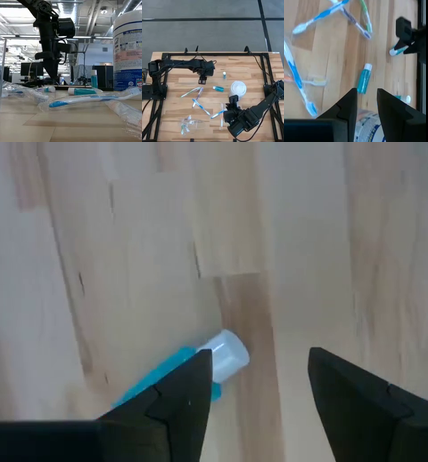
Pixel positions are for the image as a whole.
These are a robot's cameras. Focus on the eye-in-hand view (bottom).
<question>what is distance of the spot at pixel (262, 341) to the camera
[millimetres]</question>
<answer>approx. 163 millimetres</answer>
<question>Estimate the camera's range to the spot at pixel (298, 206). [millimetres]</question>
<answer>approx. 145 millimetres</answer>
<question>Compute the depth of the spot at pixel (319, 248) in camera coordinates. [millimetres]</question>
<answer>approx. 145 millimetres</answer>
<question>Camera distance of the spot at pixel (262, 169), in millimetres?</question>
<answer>approx. 147 millimetres</answer>
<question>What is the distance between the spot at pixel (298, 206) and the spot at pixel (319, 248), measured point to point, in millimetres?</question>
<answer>approx. 24 millimetres</answer>
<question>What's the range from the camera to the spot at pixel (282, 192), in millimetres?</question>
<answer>approx. 146 millimetres</answer>
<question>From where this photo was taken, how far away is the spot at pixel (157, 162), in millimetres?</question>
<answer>approx. 163 millimetres</answer>
